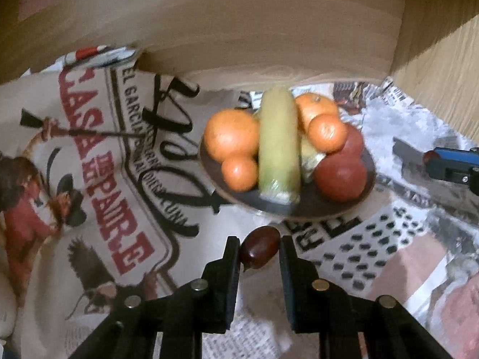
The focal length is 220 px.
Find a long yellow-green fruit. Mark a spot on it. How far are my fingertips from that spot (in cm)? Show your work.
Where the fingertips would meet: at (260, 244), depth ≈ 13.1 cm
Long yellow-green fruit: at (279, 163), depth ≈ 17.4 cm
Forward = object depth − fingertip depth = 17.4 − 13.1 = 4.3 cm
Right of the fingertips ≈ 1.5 cm
Down from the fingertips ≈ -5.3 cm
Total distance = √(forward² + right² + down²) = √(4.3² + 1.5² + (-5.3)²) = 7.0 cm
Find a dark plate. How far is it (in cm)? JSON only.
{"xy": [313, 207], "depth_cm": 17.8}
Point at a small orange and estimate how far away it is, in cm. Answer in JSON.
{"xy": [327, 132], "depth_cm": 18.4}
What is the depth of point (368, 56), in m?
0.363
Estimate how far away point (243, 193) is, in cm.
18.6
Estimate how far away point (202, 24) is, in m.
0.238
